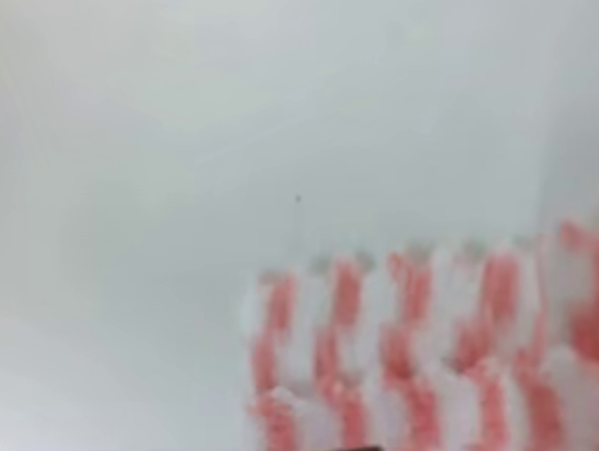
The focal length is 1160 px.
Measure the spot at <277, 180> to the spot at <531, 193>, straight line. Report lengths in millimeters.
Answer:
52
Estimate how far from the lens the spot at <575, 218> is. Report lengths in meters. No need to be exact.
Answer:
0.19
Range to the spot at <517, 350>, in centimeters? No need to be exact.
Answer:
19
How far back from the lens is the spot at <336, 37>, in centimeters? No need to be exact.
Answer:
22
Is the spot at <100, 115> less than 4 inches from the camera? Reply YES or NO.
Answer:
NO.
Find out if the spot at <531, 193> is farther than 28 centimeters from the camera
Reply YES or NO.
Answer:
NO.
